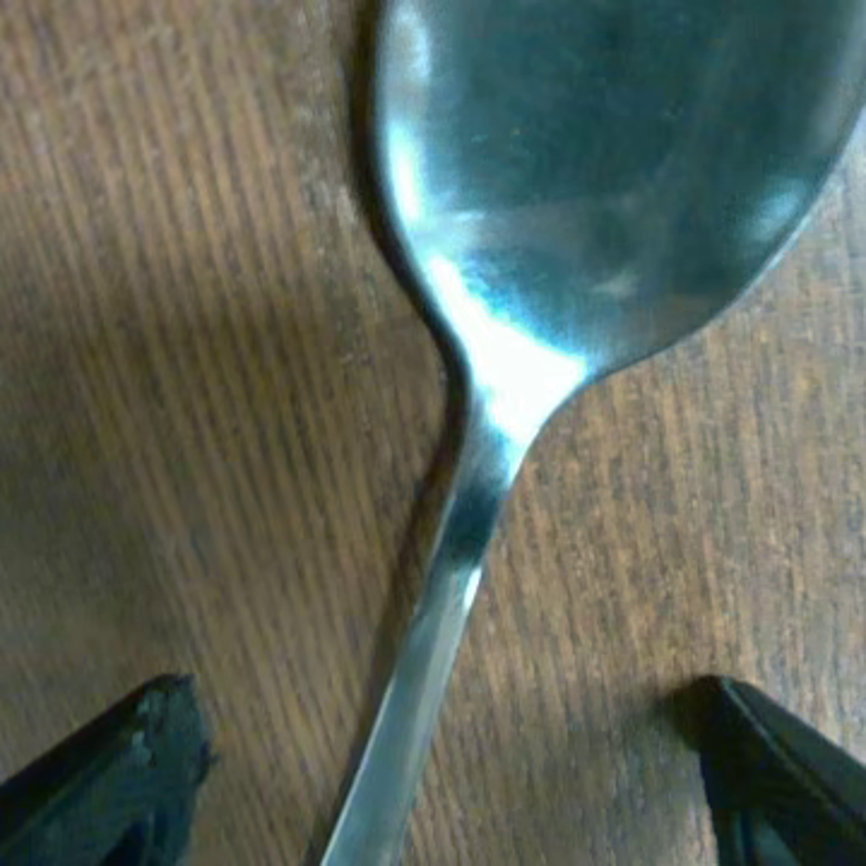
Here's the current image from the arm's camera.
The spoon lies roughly 6.8cm from the fingertips.
